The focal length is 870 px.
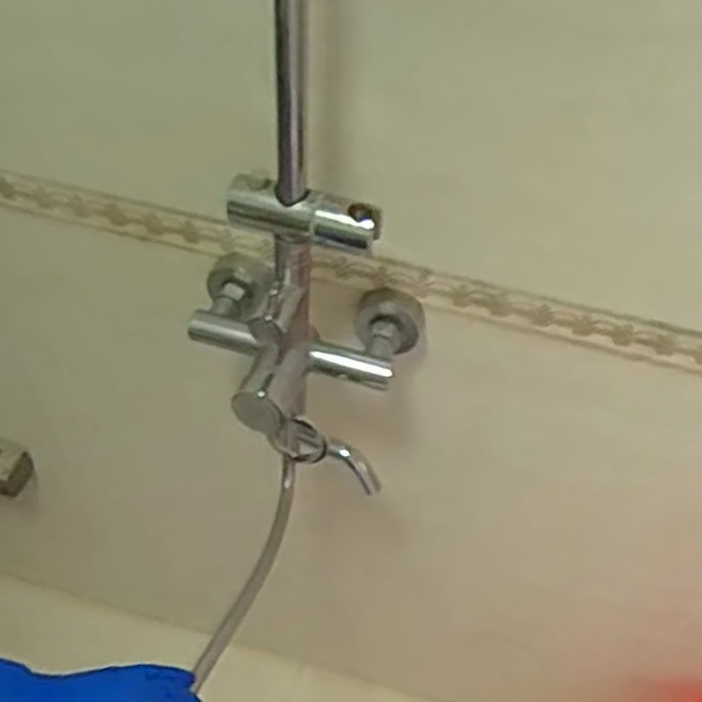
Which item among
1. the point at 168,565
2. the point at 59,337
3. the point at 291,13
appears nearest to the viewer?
the point at 291,13

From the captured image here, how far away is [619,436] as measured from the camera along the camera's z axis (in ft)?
2.934

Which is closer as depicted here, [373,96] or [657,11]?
[657,11]

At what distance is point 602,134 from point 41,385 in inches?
33.19

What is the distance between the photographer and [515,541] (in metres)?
1.025

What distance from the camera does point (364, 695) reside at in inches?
54.01

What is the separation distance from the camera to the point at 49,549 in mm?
1464

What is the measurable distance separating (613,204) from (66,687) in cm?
54.8

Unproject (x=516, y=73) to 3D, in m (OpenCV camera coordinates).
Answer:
(0.121, -0.201, 0.643)

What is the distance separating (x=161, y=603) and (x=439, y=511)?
28.16 inches

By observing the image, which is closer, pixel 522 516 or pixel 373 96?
pixel 373 96

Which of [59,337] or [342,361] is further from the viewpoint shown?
[59,337]

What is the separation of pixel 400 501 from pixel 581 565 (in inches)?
9.16

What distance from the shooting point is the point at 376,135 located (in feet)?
2.268

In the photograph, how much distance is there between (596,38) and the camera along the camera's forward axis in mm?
617

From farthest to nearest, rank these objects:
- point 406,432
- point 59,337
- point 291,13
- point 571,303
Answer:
point 59,337, point 406,432, point 571,303, point 291,13

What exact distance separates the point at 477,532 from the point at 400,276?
389 millimetres

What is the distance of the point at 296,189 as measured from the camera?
25.39 inches

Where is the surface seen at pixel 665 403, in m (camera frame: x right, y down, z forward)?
(0.312, 0.052, 0.850)

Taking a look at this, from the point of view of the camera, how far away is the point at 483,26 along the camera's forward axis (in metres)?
0.618

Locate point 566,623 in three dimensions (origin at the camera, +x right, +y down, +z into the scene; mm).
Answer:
(285, 360, 1115)

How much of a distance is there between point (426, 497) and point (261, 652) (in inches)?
20.20

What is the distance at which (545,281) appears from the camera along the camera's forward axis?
2.458 feet
